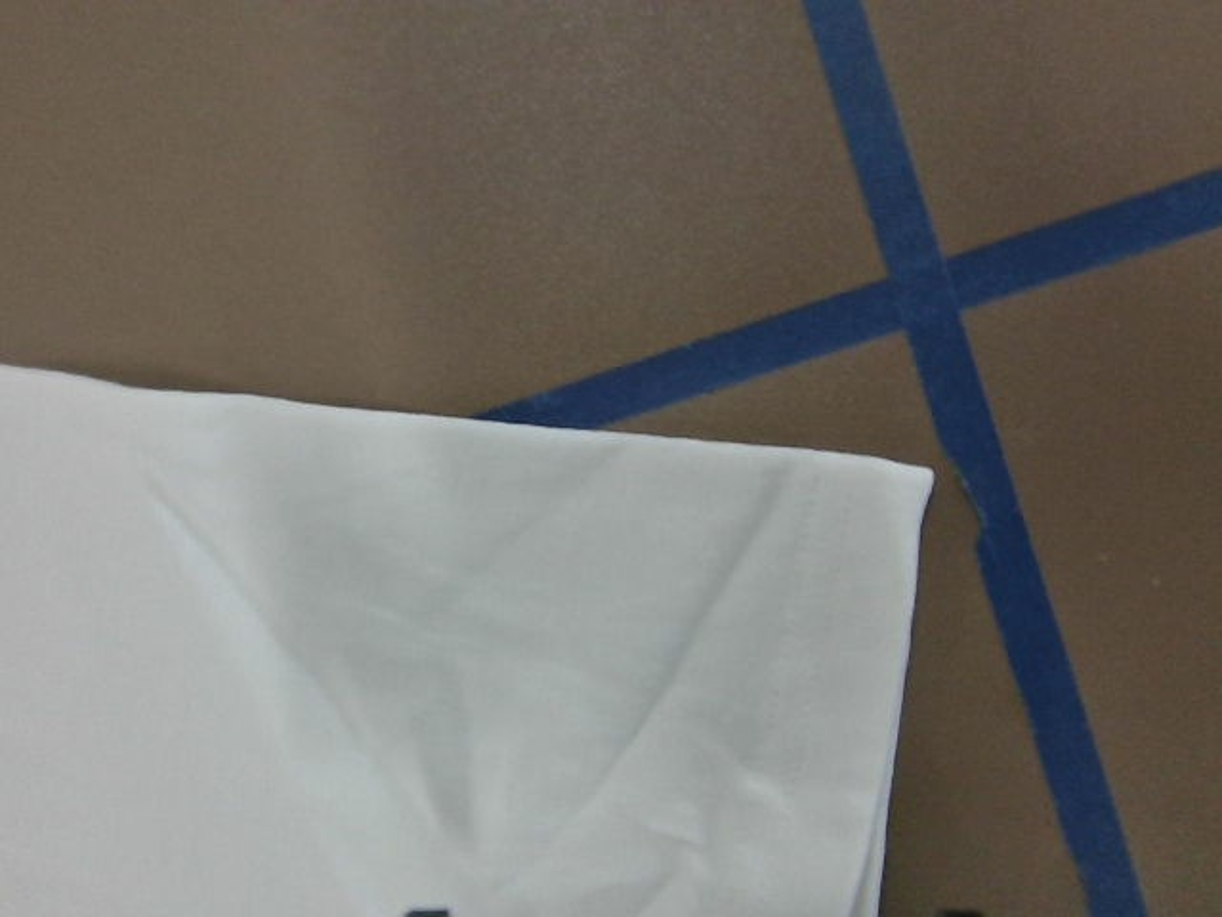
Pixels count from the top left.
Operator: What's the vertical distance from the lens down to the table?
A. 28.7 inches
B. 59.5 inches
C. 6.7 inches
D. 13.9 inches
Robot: C.
